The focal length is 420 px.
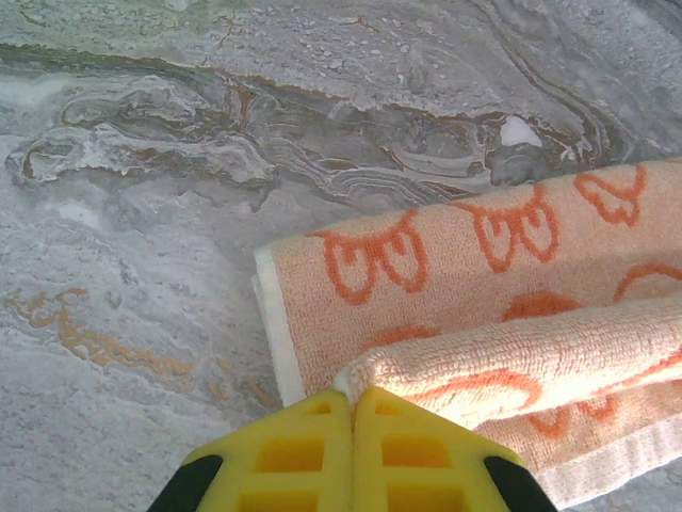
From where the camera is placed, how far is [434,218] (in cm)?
15.9

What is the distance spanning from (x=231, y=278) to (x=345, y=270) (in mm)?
48

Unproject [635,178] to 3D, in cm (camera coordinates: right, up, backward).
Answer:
(12.8, 3.4, -18.3)

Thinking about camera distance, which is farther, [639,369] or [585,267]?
[585,267]

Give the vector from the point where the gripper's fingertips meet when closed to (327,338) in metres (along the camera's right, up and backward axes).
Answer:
(-0.007, 0.008, -0.046)

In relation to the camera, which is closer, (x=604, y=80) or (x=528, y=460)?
(x=528, y=460)

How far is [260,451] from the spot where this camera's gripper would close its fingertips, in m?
0.03

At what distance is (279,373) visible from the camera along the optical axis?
0.447 feet

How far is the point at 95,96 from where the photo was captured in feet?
0.59

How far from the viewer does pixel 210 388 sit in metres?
0.15

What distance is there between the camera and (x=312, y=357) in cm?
13.6

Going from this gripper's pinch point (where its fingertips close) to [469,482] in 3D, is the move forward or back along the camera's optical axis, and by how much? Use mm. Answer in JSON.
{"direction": "back", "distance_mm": 36}

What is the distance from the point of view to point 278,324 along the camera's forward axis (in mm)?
138

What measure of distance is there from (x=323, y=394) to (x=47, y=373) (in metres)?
0.12

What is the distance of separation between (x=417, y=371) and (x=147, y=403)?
100 mm

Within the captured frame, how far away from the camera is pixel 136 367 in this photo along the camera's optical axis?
0.15 metres

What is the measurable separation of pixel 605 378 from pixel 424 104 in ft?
0.47

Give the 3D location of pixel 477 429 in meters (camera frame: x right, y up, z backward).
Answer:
(0.045, -0.059, -0.143)

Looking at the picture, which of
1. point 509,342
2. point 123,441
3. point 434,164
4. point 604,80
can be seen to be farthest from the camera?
point 604,80

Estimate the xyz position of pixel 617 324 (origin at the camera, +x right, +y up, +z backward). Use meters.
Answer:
(0.086, -0.022, -0.132)

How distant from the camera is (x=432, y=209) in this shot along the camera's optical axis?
0.16 m

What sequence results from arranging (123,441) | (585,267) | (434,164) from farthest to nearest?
(434,164), (585,267), (123,441)

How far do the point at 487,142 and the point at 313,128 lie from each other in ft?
0.28

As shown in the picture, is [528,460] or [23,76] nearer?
[528,460]

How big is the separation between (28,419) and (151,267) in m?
0.06

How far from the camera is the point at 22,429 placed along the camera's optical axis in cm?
13.8

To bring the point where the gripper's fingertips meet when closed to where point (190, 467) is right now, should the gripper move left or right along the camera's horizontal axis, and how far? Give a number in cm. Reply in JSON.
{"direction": "left", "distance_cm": 2.4}
